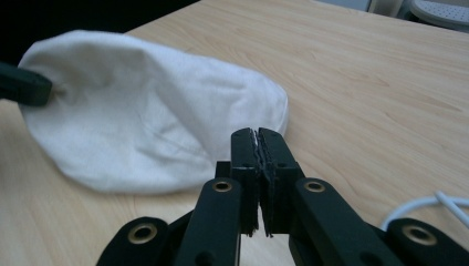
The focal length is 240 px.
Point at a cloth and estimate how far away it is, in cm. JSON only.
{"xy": [150, 103], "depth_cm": 20.6}
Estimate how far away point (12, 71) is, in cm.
18.8
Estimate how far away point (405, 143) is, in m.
0.225
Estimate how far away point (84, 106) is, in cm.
21.2
